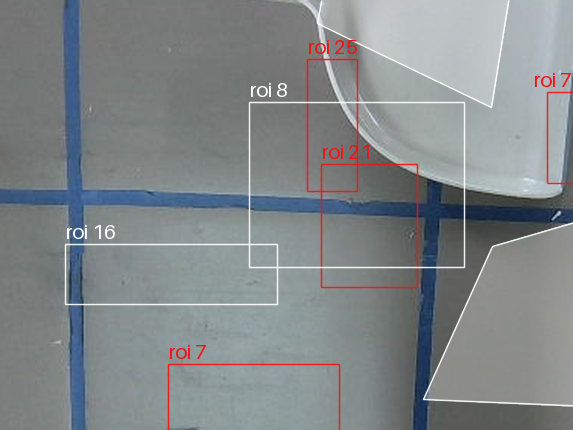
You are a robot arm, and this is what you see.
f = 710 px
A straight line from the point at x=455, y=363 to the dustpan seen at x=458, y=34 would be 21.9 centimeters long.
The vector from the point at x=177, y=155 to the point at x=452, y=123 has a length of 18.2 centimeters.
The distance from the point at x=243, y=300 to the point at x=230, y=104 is 13.1 centimeters.
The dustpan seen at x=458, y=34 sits 45.1 centimeters from the camera.
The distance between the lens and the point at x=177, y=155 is 48.3 centimeters.
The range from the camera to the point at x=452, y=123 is 45.6 centimeters.
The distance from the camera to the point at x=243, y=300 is 48.8 centimeters.
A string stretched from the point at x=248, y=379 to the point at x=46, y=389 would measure 14.2 centimeters.
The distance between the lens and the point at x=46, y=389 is 51.1 centimeters.
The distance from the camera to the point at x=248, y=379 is 49.4 centimeters.
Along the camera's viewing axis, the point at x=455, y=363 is 47.6 centimeters out.
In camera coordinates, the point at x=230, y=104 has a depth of 47.5 centimeters.
